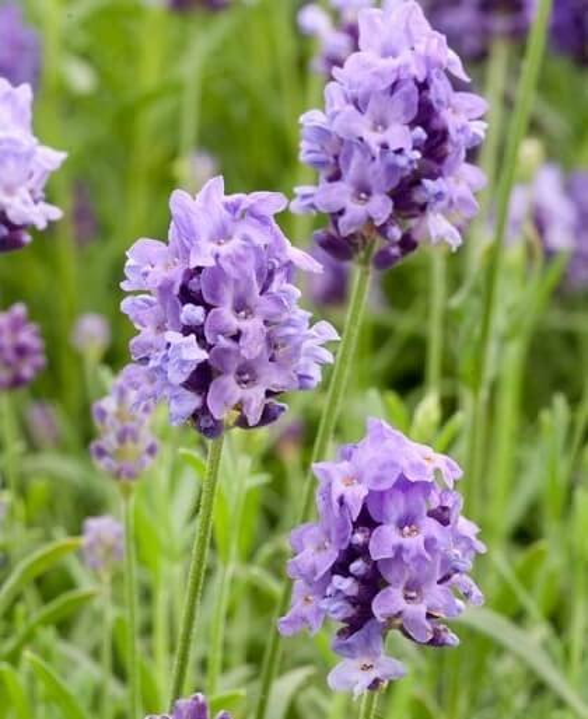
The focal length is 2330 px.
the purple floret seen at (382, 554) grip opening ... 0.9 inches
length of the purple floret seen at (382, 554) ... 1.4 inches
3D distance between the green stem seen at (196, 569) and the purple floret seen at (382, 554) ... 1.2 inches
